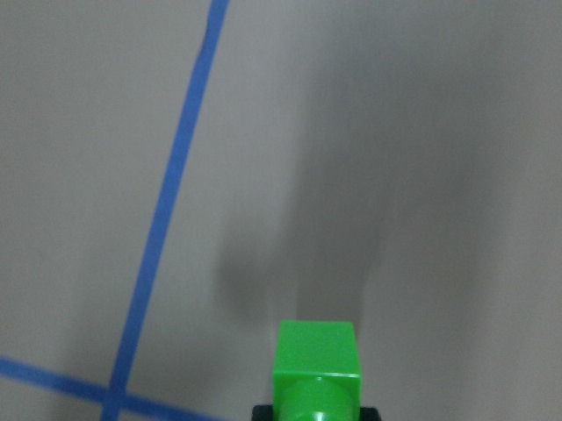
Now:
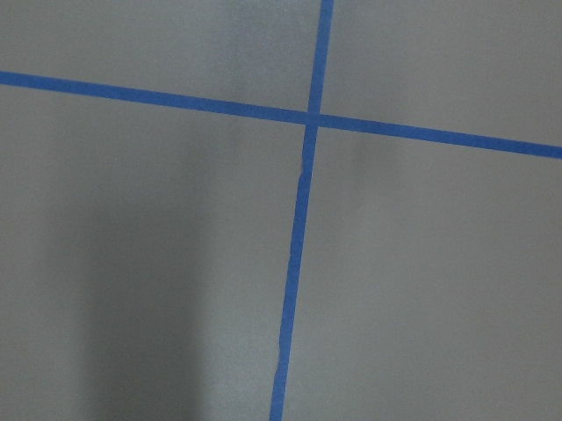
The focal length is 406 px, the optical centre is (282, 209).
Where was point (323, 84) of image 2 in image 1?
out of view
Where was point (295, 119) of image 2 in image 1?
out of view
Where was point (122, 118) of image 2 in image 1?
out of view
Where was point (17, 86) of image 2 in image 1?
out of view
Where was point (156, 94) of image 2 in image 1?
out of view
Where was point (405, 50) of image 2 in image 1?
out of view
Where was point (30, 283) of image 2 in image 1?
out of view
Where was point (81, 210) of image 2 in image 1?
out of view
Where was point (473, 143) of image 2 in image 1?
out of view
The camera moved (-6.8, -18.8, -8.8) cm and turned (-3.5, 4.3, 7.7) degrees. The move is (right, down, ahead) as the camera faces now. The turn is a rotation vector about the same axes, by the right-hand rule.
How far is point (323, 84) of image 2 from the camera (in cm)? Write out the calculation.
Same point in image 1: out of view, so can't triangulate
Depth ≈ 32.4 cm
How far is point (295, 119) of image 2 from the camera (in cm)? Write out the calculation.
Same point in image 1: out of view, so can't triangulate
Depth ≈ 32.2 cm
